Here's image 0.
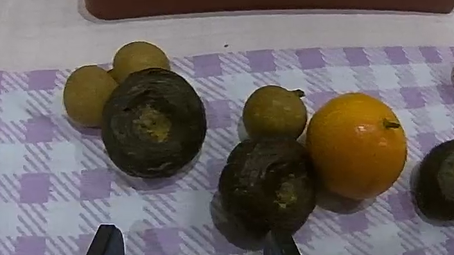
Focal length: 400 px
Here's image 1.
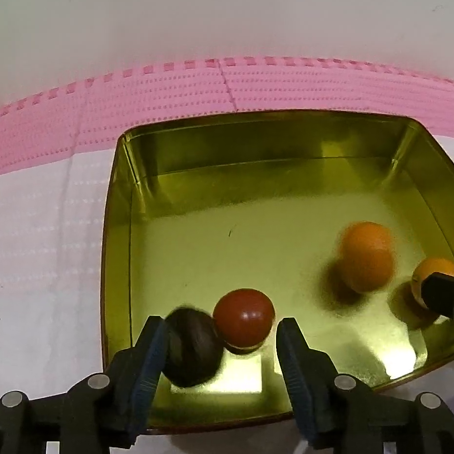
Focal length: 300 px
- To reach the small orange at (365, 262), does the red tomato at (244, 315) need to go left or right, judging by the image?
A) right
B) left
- A
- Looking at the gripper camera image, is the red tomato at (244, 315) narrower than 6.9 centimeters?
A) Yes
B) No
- A
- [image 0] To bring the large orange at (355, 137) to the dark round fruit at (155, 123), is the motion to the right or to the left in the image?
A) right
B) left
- B
